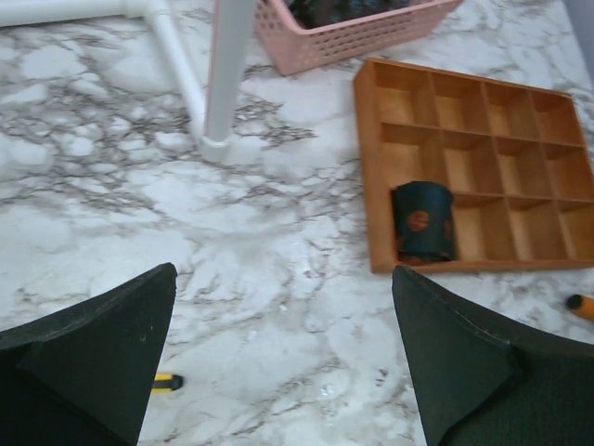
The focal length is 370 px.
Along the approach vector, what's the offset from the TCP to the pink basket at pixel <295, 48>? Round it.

13 in.

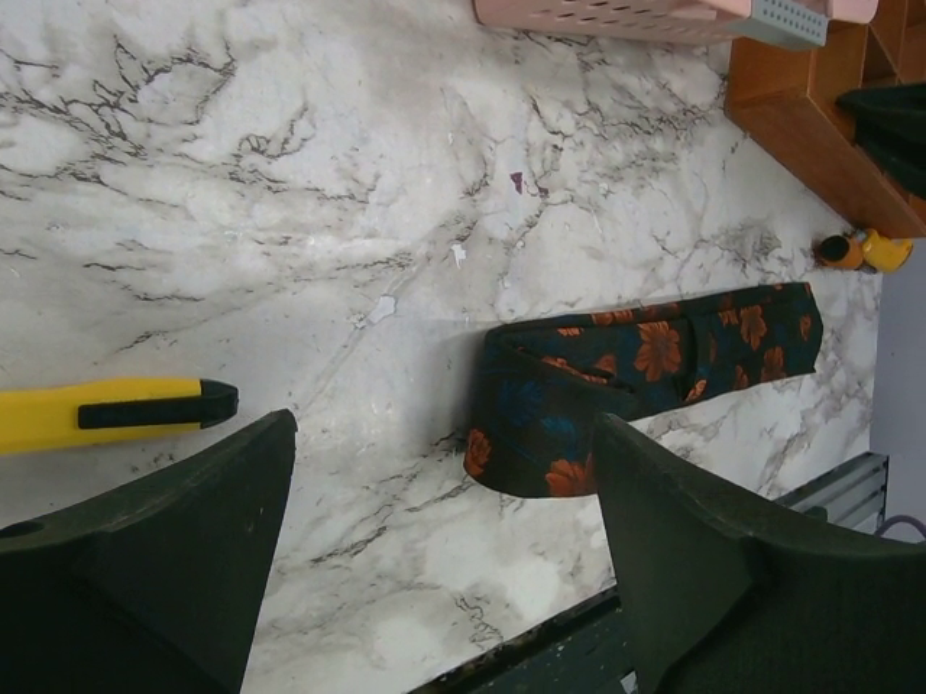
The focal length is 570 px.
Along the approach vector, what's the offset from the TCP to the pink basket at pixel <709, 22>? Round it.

6 in.

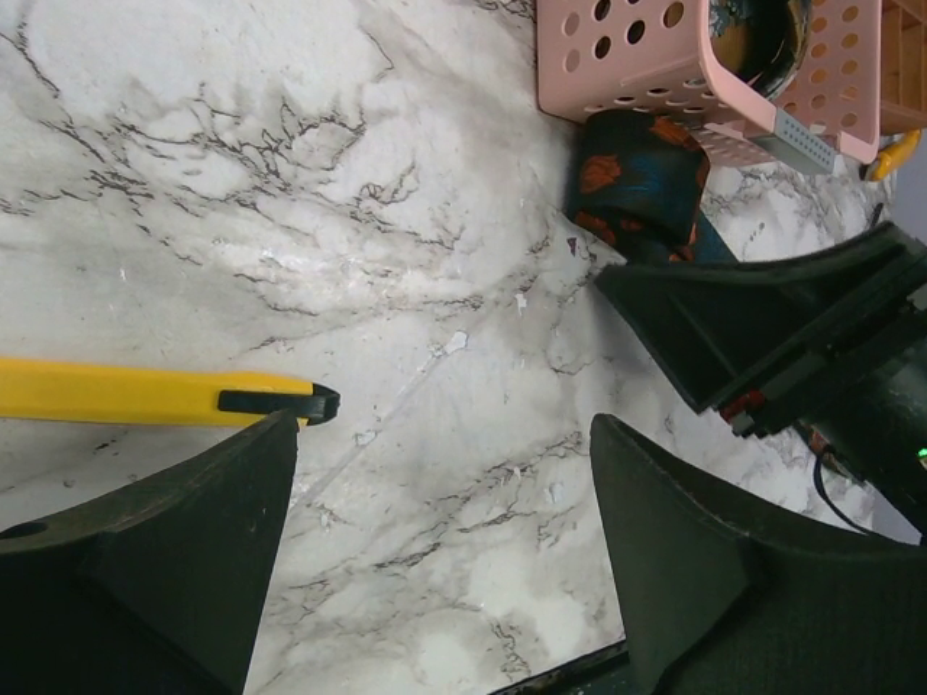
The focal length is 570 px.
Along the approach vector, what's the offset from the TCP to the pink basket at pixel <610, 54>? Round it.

6 in.

